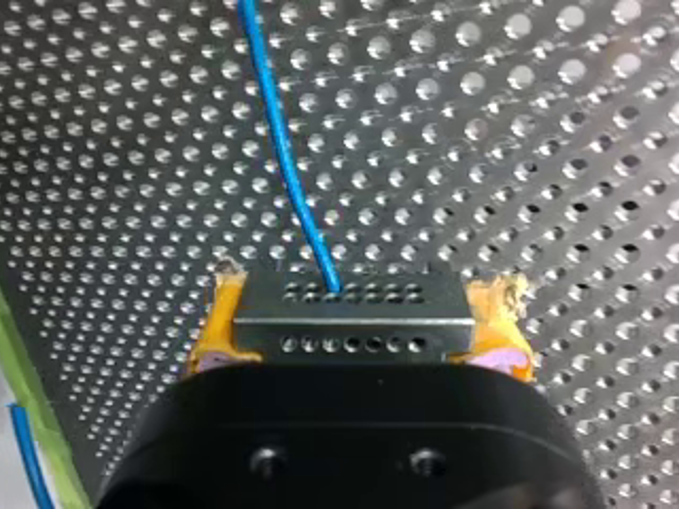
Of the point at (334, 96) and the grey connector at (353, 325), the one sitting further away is the point at (334, 96).
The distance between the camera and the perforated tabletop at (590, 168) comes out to 26.8 centimeters.
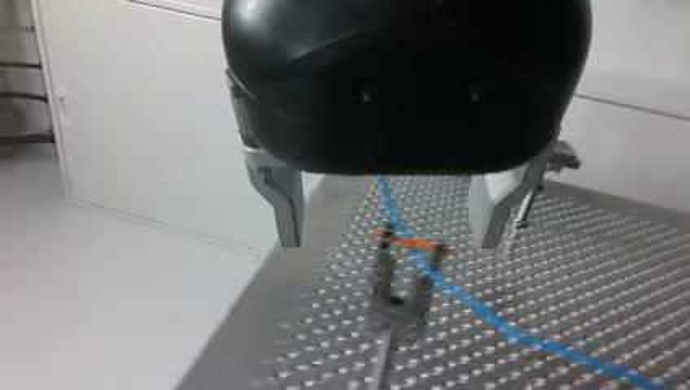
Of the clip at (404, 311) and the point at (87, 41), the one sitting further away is the point at (87, 41).
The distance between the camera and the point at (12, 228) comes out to 153.6 centimeters.
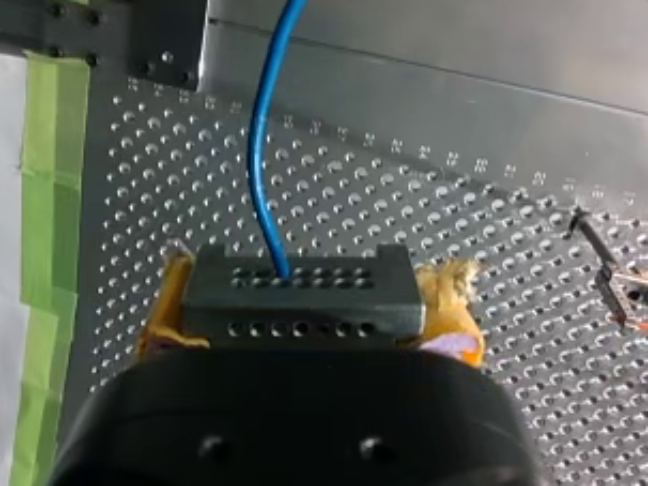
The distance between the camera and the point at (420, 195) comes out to 46.6 centimeters.
